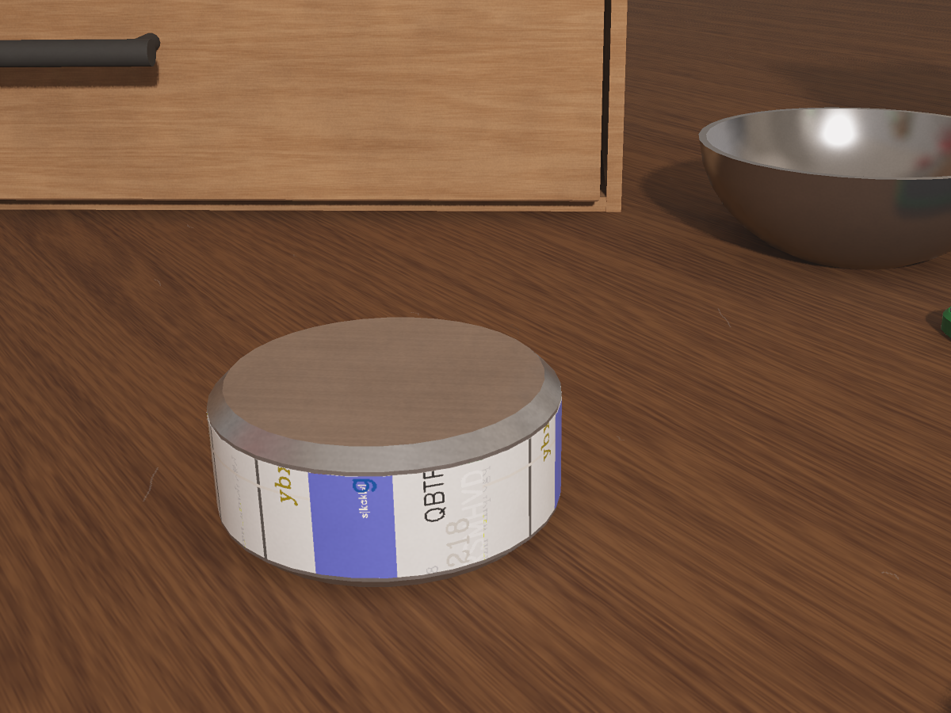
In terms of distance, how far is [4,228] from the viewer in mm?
536

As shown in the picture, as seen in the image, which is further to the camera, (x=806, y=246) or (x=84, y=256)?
(x=84, y=256)

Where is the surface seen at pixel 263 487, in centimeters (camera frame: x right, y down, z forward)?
(-4.6, 2.9, 26.2)

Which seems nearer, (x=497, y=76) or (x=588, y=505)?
(x=588, y=505)

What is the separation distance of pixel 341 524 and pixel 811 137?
0.350 metres

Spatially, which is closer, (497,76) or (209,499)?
(209,499)

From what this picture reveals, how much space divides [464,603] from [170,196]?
338 millimetres

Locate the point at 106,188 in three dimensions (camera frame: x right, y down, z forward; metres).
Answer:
(-0.167, -0.076, 0.545)

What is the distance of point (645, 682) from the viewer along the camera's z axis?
9.28 inches

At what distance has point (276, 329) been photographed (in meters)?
0.415

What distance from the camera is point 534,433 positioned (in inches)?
10.60

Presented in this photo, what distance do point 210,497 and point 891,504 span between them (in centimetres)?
17.1

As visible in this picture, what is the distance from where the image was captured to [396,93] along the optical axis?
519 millimetres

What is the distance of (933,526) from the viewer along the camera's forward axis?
0.288m

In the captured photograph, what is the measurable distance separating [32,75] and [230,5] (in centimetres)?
9.5

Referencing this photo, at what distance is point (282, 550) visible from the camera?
0.873ft

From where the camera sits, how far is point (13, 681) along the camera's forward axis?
239mm

